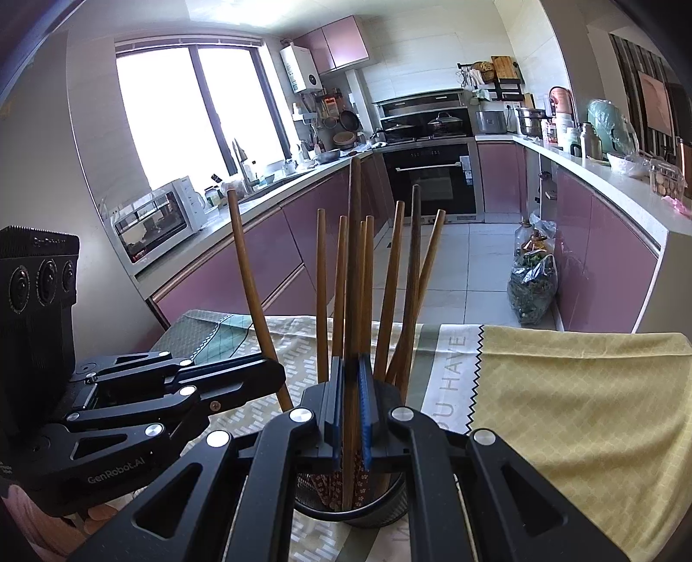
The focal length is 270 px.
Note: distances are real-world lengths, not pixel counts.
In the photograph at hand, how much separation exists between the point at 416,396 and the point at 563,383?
6.34 inches

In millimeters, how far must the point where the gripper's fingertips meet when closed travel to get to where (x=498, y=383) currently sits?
186

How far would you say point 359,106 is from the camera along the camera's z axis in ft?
7.372

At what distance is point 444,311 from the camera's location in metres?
1.404

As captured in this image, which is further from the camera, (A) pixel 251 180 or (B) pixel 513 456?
(A) pixel 251 180

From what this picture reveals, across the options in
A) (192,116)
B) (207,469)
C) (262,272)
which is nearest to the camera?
(207,469)

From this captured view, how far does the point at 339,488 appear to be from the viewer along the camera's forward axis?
0.124 meters

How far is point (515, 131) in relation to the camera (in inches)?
63.87

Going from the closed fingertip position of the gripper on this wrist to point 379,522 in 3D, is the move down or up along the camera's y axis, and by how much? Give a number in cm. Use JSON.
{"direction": "down", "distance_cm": 13.2}

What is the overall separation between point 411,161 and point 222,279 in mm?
1878

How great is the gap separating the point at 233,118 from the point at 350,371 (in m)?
2.238

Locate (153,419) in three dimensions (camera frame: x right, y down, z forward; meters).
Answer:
(-0.076, 0.047, 0.076)

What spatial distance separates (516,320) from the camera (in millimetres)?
1166

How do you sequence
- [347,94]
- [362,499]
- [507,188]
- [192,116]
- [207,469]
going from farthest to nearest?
[347,94]
[507,188]
[192,116]
[362,499]
[207,469]

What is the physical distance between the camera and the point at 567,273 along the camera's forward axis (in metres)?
0.857

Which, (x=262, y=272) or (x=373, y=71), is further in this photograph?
(x=373, y=71)

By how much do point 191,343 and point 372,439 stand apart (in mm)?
485

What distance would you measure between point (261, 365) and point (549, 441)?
0.792 feet

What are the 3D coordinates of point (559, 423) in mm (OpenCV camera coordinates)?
(196, 114, 166)

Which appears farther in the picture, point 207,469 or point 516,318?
point 516,318

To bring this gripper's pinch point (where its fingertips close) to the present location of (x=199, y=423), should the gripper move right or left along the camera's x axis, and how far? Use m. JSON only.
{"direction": "left", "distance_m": 0.064}

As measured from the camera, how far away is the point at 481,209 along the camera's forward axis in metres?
2.025

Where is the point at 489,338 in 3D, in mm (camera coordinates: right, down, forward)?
(161, 44, 268)

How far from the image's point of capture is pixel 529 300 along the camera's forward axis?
3.420ft

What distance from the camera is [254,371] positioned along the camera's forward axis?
0.118m

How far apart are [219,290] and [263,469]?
938 millimetres

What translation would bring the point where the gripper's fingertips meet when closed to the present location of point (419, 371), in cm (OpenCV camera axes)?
(7.7, 4.2, 14.6)
